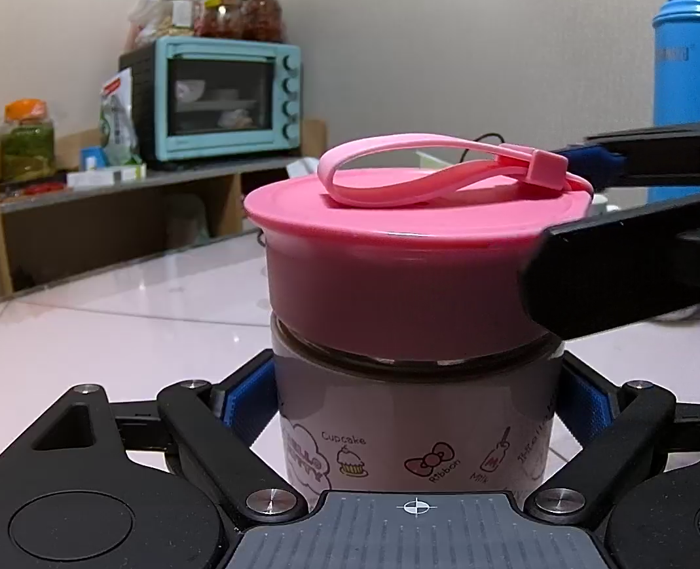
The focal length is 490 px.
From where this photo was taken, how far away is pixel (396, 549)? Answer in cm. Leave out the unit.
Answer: 5.8
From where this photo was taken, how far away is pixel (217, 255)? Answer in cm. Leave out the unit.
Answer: 57.0
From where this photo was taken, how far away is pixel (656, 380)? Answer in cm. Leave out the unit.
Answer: 27.0
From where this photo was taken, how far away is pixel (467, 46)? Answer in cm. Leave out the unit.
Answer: 94.7
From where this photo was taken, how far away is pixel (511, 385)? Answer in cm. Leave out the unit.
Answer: 9.4
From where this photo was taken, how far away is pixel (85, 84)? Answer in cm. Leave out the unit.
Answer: 105.6
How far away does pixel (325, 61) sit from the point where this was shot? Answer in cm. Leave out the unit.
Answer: 119.1
